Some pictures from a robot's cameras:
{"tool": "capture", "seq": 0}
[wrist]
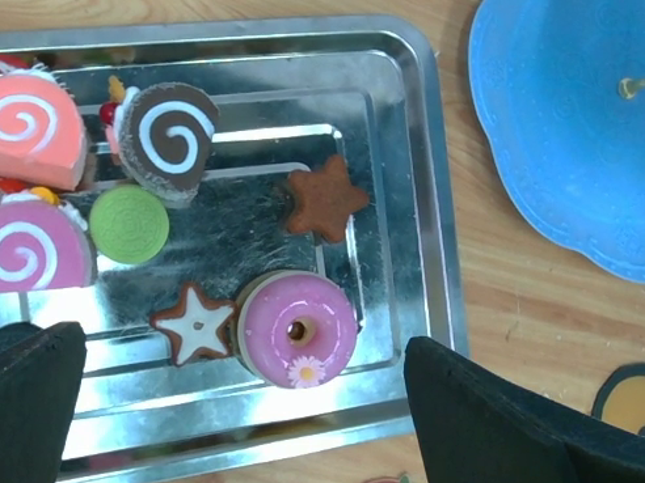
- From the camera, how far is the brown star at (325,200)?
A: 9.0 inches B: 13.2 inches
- B
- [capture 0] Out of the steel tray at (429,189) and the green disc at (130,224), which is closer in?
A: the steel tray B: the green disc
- B
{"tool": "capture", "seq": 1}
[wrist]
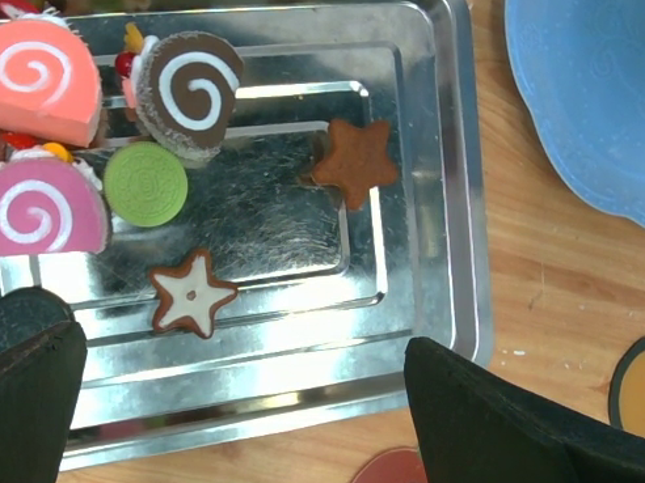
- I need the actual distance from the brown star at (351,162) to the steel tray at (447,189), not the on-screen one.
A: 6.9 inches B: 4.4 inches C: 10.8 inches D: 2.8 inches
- D
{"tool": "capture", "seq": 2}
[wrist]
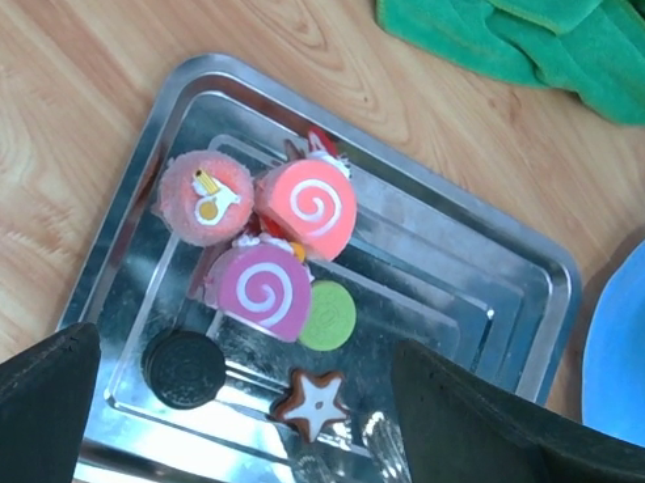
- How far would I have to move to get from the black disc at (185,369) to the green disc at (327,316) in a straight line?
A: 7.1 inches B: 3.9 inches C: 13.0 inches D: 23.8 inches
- B
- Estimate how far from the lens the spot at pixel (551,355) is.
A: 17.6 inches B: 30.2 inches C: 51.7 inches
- A
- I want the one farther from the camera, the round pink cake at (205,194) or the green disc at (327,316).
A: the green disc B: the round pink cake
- A
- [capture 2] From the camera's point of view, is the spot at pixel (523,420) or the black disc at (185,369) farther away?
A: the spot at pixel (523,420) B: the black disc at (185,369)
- B
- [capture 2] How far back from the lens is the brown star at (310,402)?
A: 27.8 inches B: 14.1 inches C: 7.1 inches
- B
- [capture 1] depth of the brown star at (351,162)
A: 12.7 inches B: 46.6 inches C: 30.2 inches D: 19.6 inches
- A
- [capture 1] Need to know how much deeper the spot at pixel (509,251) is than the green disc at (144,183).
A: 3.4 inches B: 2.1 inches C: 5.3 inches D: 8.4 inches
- A
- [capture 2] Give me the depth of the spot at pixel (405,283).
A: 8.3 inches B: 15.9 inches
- B
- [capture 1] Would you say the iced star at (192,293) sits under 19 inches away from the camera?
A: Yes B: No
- A
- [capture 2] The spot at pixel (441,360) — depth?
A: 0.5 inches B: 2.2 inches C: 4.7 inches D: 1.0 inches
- C
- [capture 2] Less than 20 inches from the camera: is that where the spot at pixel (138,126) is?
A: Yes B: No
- A
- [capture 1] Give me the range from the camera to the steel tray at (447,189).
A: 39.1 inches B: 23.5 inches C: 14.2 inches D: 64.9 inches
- C
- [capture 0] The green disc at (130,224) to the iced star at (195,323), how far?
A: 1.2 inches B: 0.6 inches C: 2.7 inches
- C
